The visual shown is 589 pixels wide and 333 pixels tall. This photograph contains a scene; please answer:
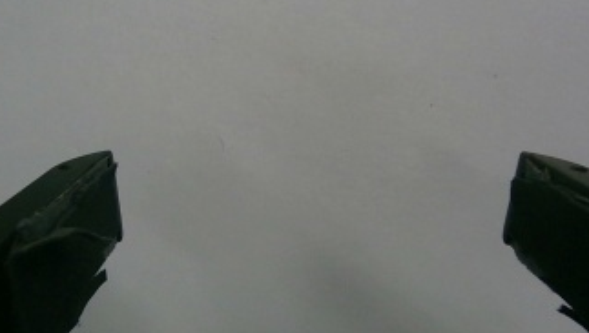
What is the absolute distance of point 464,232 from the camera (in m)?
0.163

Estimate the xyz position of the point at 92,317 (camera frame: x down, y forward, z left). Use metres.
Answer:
(0.057, 0.148, 0.077)

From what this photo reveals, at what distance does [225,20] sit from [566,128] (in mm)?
176

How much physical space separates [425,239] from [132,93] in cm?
15.3

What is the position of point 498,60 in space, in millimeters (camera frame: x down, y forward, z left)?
(-53, 201, -102)

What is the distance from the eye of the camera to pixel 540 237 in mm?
83

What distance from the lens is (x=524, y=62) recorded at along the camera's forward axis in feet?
0.656

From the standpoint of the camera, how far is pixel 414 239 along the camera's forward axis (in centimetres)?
16.1

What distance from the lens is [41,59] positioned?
0.674 ft

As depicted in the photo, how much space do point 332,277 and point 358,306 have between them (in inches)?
0.54

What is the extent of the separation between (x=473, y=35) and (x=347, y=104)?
80 mm

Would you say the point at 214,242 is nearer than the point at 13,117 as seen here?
Yes

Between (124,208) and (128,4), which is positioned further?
(128,4)

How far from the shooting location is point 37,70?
202 millimetres

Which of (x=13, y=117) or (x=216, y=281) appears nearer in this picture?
(x=216, y=281)

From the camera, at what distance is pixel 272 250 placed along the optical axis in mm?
159

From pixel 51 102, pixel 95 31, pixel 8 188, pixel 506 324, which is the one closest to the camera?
pixel 506 324

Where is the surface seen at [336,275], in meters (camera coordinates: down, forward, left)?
(0.042, 0.155, -0.016)

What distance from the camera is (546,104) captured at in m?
0.189

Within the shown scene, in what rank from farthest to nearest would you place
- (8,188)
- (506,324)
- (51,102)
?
(51,102) → (8,188) → (506,324)

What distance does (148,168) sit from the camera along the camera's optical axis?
0.576 feet

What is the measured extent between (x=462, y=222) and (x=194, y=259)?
0.108m
